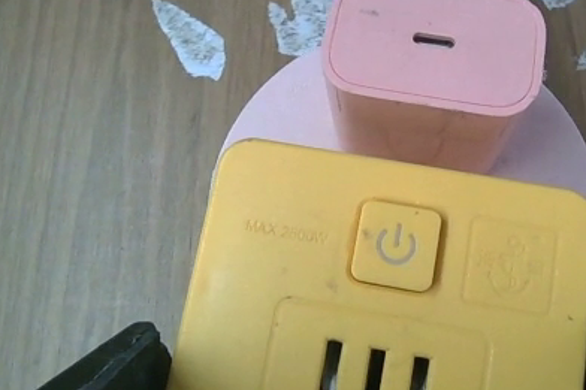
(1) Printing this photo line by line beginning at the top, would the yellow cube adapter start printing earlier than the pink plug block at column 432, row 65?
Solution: no
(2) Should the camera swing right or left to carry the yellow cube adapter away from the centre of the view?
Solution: left
